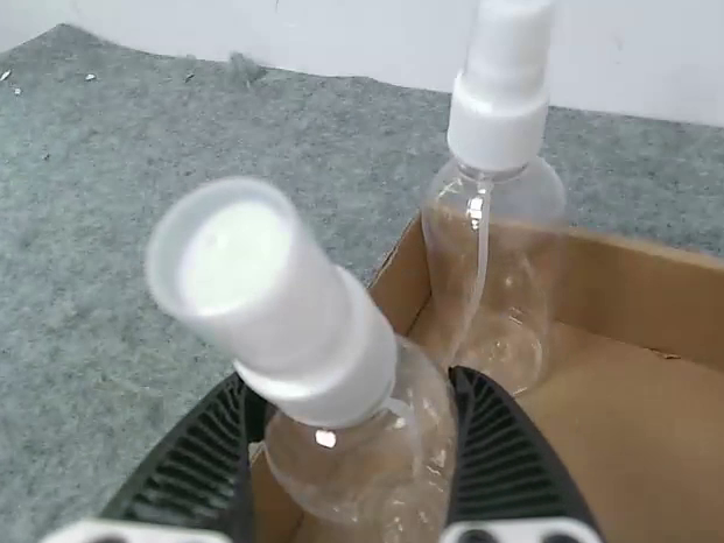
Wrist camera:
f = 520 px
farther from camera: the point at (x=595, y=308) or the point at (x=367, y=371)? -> the point at (x=595, y=308)
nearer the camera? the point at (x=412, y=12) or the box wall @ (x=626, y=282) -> the box wall @ (x=626, y=282)
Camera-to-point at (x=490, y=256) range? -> about 15.8 centimetres
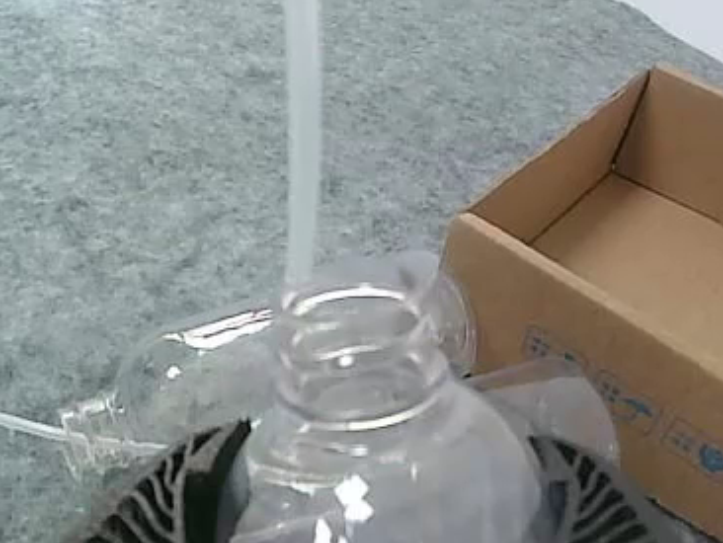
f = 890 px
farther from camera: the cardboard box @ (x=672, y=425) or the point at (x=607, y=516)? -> the cardboard box @ (x=672, y=425)
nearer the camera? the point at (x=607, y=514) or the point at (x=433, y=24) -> the point at (x=607, y=514)
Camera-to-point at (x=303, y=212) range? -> about 32.6 centimetres
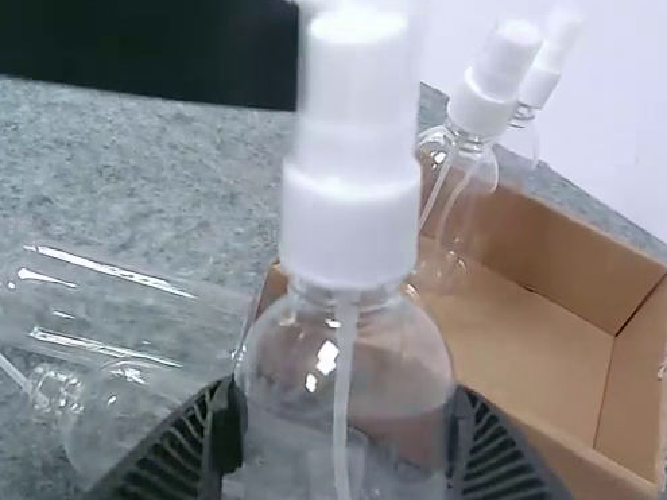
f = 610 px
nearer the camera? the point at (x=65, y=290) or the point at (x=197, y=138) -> the point at (x=65, y=290)
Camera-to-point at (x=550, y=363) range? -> about 31.3 centimetres
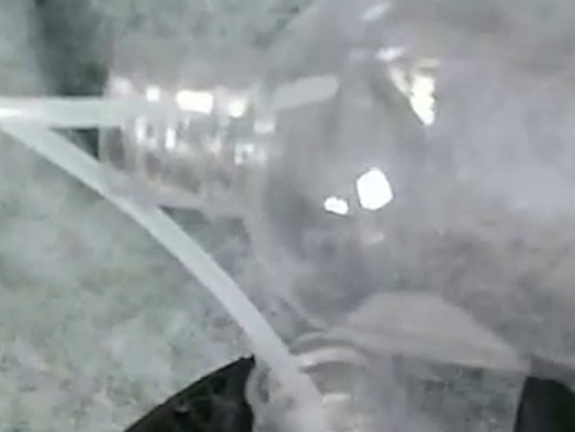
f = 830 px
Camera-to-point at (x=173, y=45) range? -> about 11.2 centimetres
